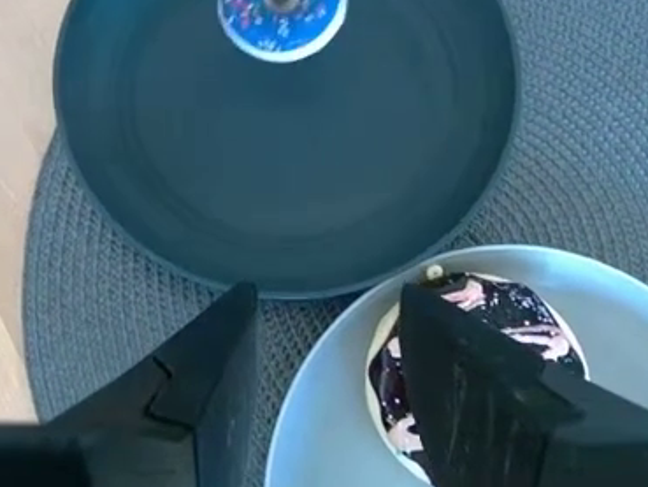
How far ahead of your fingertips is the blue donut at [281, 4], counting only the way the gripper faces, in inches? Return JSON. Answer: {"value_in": 6.9}
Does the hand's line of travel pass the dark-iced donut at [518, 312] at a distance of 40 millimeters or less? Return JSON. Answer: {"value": false}
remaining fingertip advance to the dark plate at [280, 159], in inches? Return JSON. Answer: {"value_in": 6.0}
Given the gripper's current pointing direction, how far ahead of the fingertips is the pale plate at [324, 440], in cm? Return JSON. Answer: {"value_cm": 8.3}
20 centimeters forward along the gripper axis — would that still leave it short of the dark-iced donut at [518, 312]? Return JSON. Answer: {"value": false}
